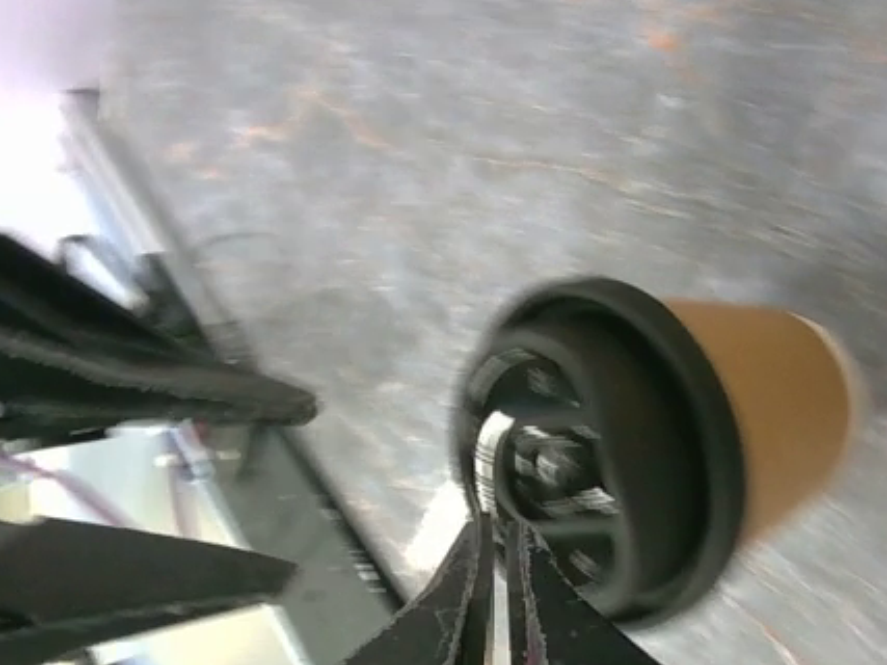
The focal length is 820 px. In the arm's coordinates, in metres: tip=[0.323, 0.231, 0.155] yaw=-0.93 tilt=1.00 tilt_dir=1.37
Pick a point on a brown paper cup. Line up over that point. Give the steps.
Brown paper cup: pixel (790, 379)
Spot straight below the gripper: (610, 507)
Error right in the picture ≈ 0.007 m
Error up in the picture ≈ 0.022 m
Picture right, in the arm's axes = (cos(yaw), sin(yaw)) = (cos(-0.93), sin(-0.93)) = (0.598, -0.802)
Picture up, in the arm's axes = (-sin(yaw), cos(yaw)) = (0.802, 0.598)
Move = error right × picture right + error up × picture up = 0.007 × (0.598, -0.802) + 0.022 × (0.802, 0.598) = (0.022, 0.008) m
New position = tip + move = (0.323, 0.231) + (0.022, 0.008) = (0.345, 0.239) m
Length of the move = √(0.022² + 0.008²) = 0.023 m
Lined up already (within 0.02 m)? 0.023 ≥ 0.02, so no
